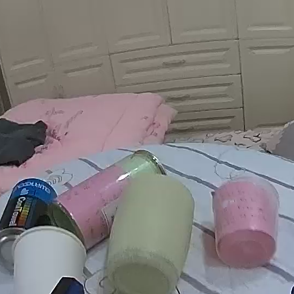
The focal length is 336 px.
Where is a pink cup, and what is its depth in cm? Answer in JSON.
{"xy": [243, 226], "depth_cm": 28.4}
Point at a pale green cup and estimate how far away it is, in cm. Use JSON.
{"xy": [149, 243], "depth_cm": 26.7}
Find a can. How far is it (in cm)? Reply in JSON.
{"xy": [24, 218], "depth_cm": 32.3}
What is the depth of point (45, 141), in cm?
119.7
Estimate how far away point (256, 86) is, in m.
1.967
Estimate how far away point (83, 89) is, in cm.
204.0
